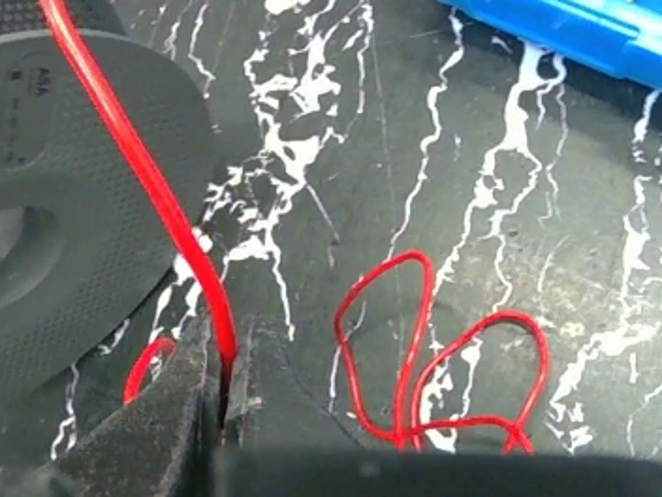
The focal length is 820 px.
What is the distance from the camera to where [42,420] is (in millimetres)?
393

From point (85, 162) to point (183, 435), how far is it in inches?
8.33

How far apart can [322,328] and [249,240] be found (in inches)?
2.21

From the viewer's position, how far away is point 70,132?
26.6 centimetres

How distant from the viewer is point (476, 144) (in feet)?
1.215

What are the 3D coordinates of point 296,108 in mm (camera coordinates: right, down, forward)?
(-18, -68, 396)

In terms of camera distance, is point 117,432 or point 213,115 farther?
point 213,115

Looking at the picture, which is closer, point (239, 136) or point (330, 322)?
point (330, 322)

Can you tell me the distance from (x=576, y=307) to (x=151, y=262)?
0.591 feet

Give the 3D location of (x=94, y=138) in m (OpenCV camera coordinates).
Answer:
(-0.081, -0.038, 0.275)

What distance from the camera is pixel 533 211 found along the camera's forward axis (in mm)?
358

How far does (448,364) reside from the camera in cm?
35.3

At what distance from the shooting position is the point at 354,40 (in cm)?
39.6

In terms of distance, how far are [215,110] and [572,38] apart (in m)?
0.173

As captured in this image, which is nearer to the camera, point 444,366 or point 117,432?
point 117,432

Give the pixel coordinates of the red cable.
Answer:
(108, 108)

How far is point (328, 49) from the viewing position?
39.8 centimetres

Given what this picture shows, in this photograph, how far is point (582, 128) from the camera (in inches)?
14.19
